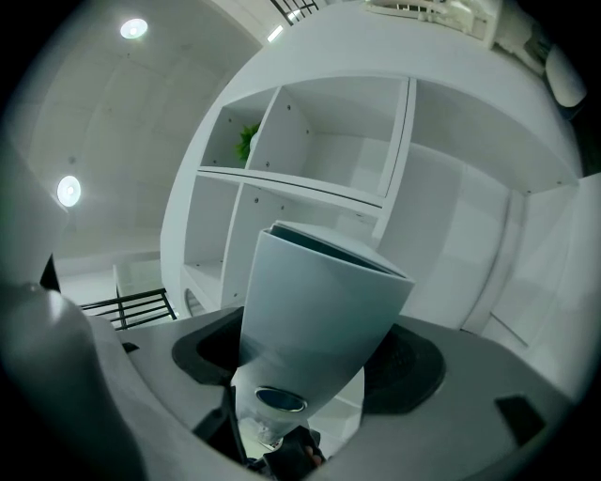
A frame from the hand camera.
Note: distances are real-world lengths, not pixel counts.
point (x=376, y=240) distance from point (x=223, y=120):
66.1 cm.
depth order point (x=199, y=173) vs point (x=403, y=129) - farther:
Point (x=199, y=173).
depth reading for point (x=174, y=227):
121.2 cm.
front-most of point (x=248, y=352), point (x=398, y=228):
Point (x=248, y=352).
